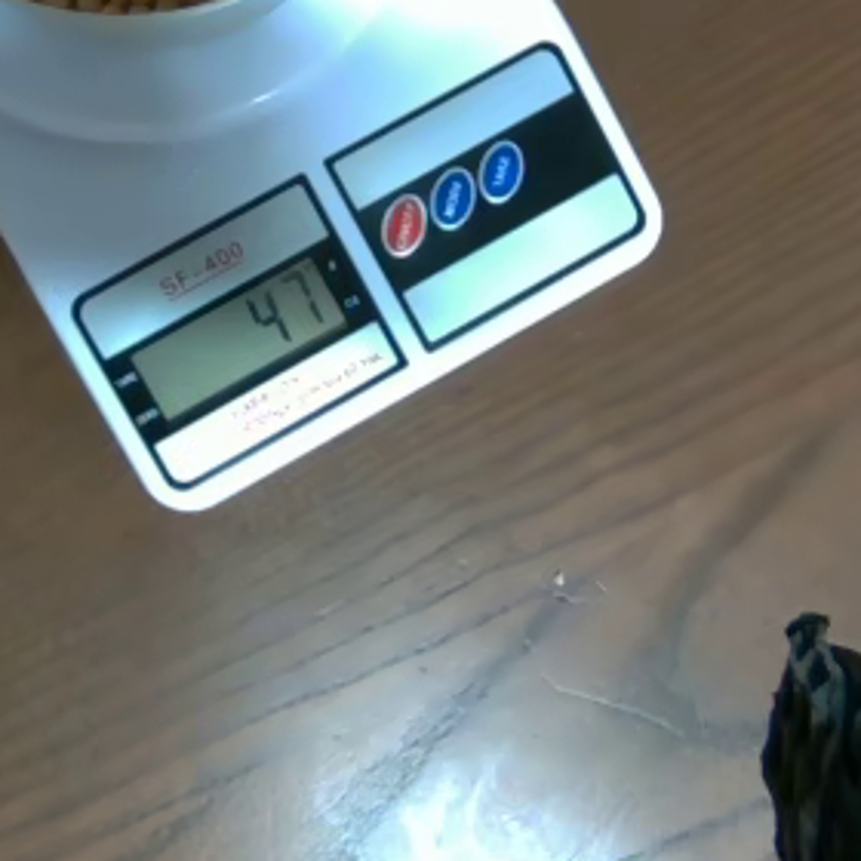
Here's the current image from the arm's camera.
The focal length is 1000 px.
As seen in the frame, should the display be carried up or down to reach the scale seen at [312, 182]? Up.
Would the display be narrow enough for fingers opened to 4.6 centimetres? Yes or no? Yes.
